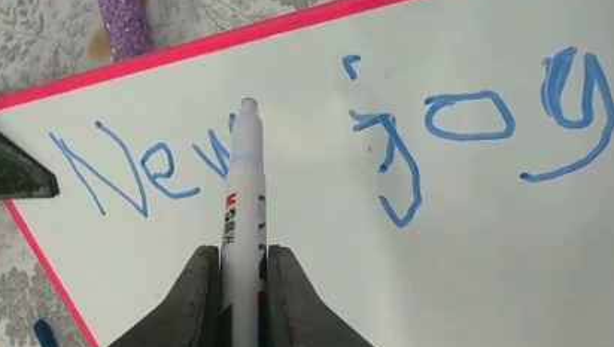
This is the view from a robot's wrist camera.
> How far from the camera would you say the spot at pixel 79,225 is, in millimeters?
324
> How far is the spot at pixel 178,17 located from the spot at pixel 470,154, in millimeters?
419
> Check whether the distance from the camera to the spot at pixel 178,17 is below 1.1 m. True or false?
true
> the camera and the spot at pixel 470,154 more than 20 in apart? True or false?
false
